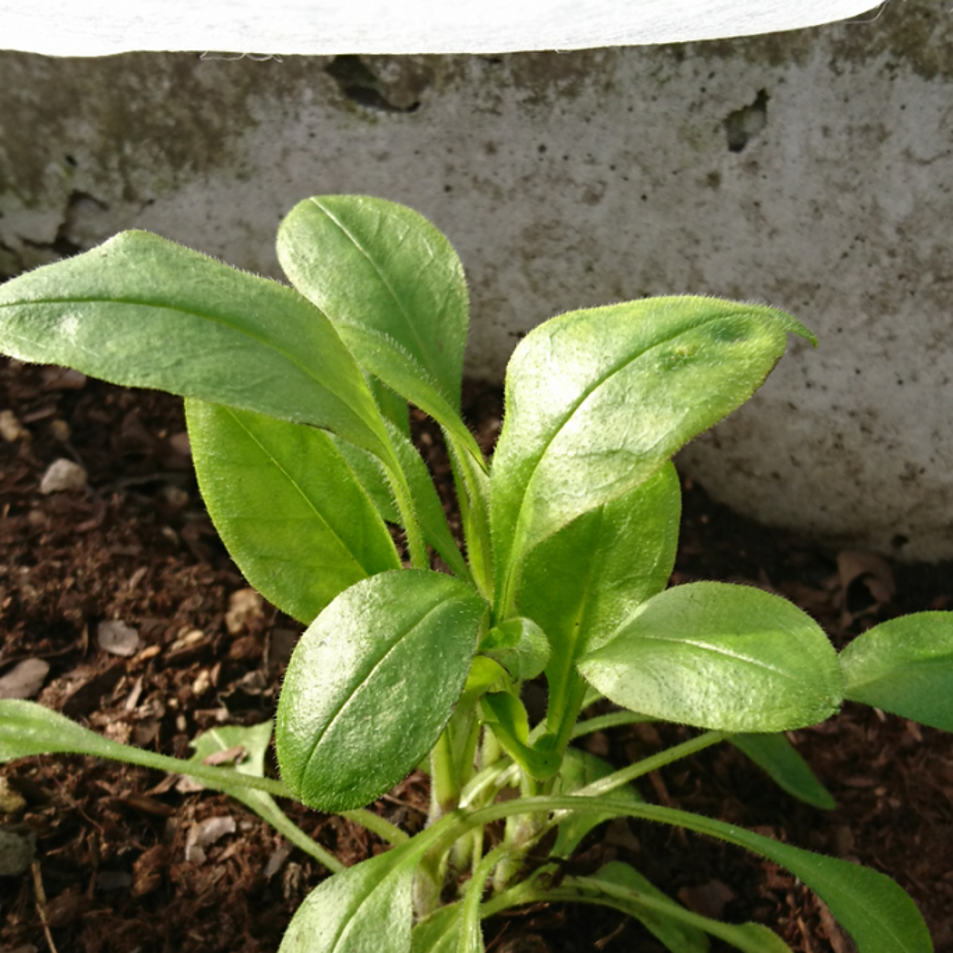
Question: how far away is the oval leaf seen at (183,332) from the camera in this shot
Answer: 214 mm

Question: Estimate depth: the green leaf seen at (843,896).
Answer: 247 mm

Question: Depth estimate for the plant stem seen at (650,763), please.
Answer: 271 mm

